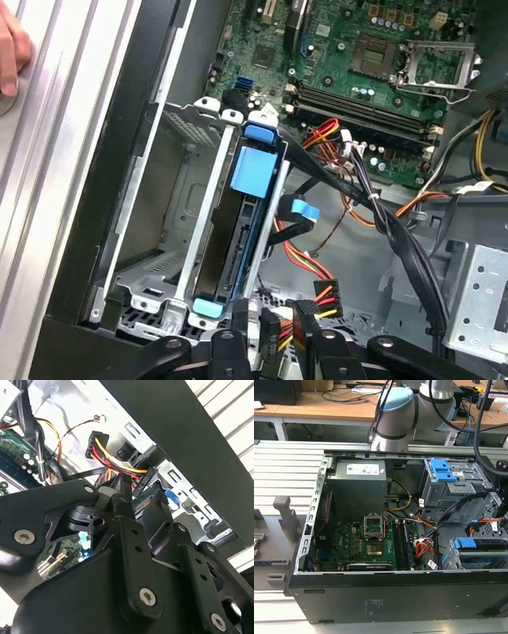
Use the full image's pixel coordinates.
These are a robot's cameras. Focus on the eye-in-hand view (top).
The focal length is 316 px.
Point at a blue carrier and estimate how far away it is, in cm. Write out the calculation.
Position in the image: (254, 171)
Edges: (212, 213), (260, 228)
Size in the image = √((260 − 212)² + (228 − 213)²) = 50 px
Real size ≈ 3.1 cm
Distance from the camera = focal length × real size ÷ size in the image = 316 × 3.1 ÷ 50 = 19.6 cm
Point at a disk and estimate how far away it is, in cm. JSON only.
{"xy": [243, 229], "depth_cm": 18.8}
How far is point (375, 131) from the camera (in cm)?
29.2
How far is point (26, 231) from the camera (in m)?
0.348
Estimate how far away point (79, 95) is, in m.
0.351
